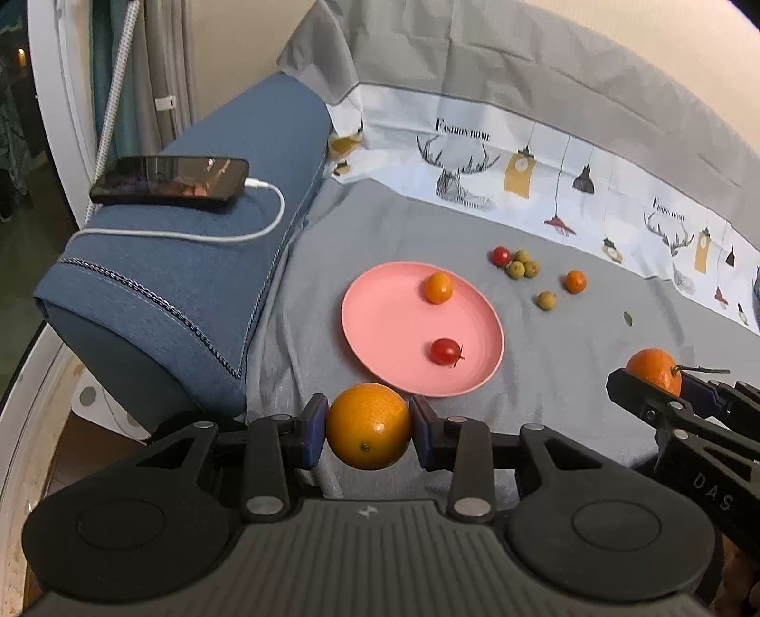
Prompt: In the image, should the red tomato located at x=500, y=255 move up or down to reach the cherry tomato located at x=444, y=351?
(A) down
(B) up
Response: (A)

Prompt: right or left: where does the blue cushion located at x=190, y=266 have to go to get to the small orange fruit located at x=438, y=287?
(A) left
(B) right
Response: (B)

Prompt: Locate the red tomato located at x=500, y=255 first; is the phone on its left or right side in the image?
(A) right
(B) left
Response: (B)

Prompt: Considering the gripper fingers open to 20 millimeters, is the small orange fruit located at x=438, y=287 too wide to fit between them?
(A) Yes
(B) No
Response: (A)

Prompt: The small leaf is the destination. Which way should the pink plate located at x=380, y=323 be pushed: left or right?
(A) left
(B) right
Response: (B)

